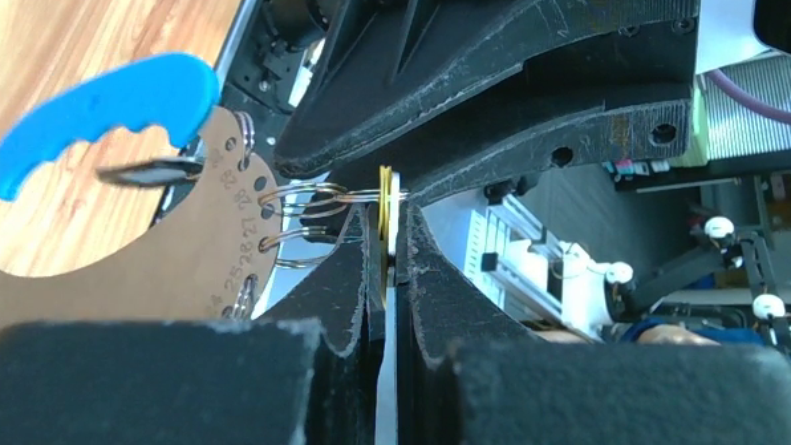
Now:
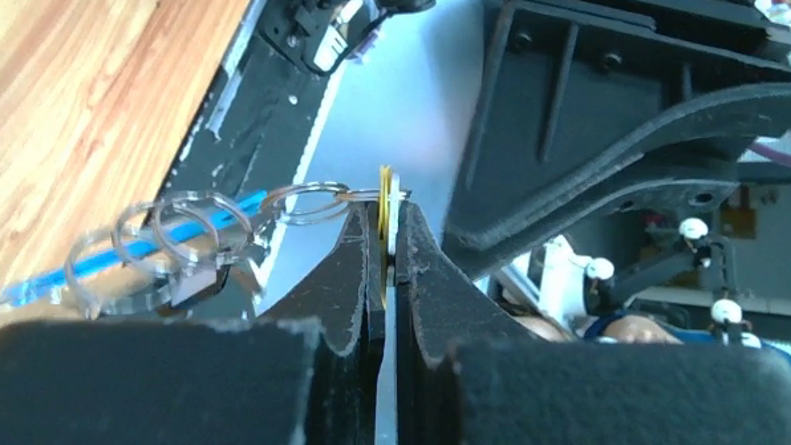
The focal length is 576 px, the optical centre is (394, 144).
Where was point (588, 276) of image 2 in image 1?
[608, 282]
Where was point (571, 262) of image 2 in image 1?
[589, 270]
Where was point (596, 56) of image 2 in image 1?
moved
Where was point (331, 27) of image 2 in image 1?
[303, 68]
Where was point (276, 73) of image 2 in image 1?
[251, 118]
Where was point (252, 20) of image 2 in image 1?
[223, 71]
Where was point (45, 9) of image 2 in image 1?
[19, 85]
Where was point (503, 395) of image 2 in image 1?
on the gripper
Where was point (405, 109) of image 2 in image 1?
hidden
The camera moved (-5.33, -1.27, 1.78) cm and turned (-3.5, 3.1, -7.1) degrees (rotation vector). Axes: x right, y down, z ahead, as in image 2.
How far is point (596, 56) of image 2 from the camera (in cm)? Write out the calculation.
Match in image 1: it moved, so can't triangulate
Depth by eye ≈ 18.9 cm
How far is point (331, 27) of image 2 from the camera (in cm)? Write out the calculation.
Match in image 1: (303, 68)
Lens distortion: small
Corrected for the turn = (303, 68) rotated by (3.5, -3.1, 7.1) degrees = (282, 18)
Disparity in x = 282 − 331 = -49 px
Pixels from centre = 282 − 394 = -112 px
Depth = (focal length × move right − pixels from centre × move ahead) / disparity = (576 × (-5.33) − (-112) × 1.78) / (-49) = (-3070.08 − (-199.36)) / (-49) = -2870.72 / (-49) = 58.6 cm
